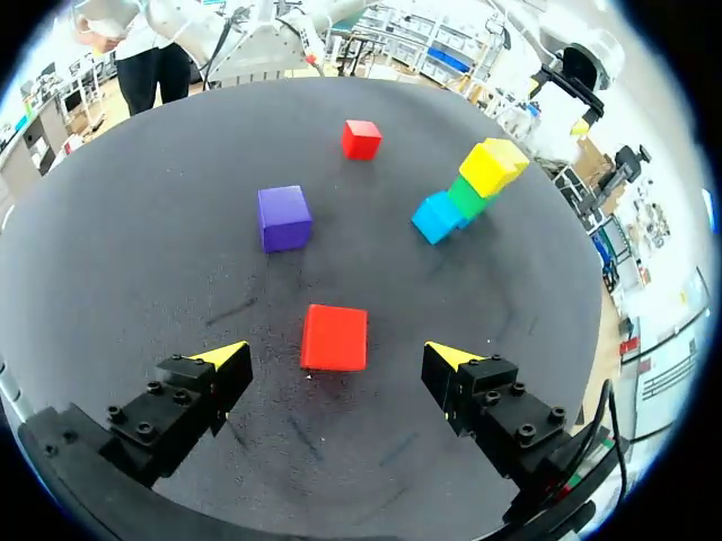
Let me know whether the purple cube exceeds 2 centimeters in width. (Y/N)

Y

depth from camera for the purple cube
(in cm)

13 centimeters

